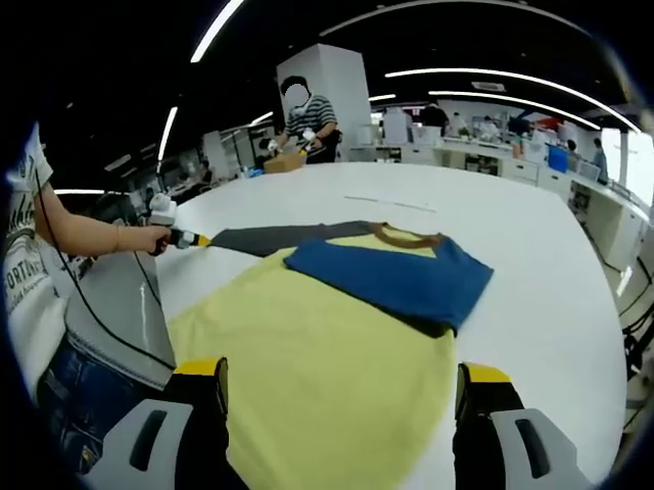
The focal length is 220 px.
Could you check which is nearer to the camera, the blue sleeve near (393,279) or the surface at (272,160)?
The blue sleeve near (393,279).
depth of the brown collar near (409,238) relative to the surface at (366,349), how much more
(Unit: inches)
6.3 inches.
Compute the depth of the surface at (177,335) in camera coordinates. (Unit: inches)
9.9 inches.
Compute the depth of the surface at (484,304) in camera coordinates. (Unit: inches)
8.9 inches.
